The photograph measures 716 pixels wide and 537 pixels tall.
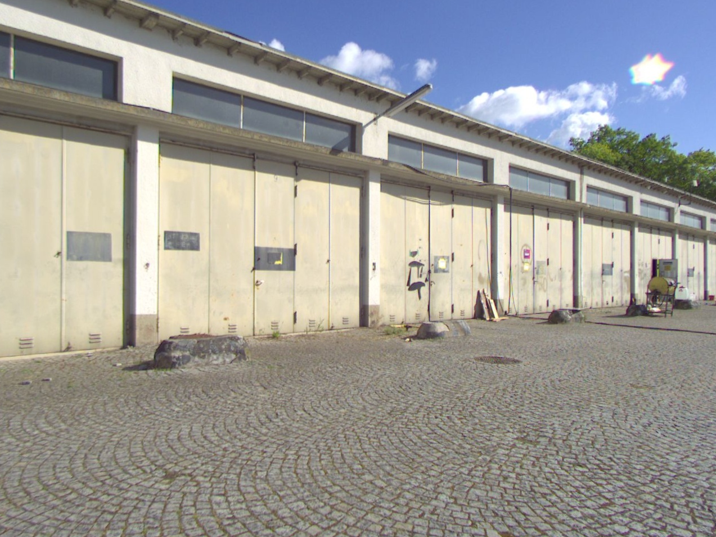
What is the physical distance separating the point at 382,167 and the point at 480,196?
4.68 m

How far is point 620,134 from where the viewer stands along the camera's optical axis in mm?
67371

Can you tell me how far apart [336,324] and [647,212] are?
64.4ft

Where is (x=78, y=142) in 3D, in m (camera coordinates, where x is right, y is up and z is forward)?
(-4.55, 1.98, 8.61)

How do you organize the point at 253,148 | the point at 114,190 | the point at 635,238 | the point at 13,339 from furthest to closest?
1. the point at 635,238
2. the point at 253,148
3. the point at 114,190
4. the point at 13,339

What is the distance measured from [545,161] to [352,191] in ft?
31.7

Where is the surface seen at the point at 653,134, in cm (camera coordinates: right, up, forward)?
(3065, 1356, 6285)

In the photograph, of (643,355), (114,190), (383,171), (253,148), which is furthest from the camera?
(383,171)

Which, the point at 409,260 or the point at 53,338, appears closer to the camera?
the point at 53,338

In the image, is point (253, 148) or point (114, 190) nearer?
point (114, 190)

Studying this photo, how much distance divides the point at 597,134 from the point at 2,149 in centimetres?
6975

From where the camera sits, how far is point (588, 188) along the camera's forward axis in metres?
22.9

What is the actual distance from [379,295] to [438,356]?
475 cm

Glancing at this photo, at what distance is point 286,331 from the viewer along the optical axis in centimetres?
1179

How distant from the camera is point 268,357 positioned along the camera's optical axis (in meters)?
8.61

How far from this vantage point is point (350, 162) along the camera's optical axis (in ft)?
43.0

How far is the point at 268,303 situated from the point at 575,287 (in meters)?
14.8

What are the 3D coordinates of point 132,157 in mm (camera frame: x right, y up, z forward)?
(-3928, 1863, 9324)

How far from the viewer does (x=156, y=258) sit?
31.1ft

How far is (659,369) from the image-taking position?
29.0ft

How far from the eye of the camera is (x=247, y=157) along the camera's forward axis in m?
11.1

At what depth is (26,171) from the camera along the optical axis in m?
8.02

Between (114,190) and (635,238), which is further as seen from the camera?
(635,238)
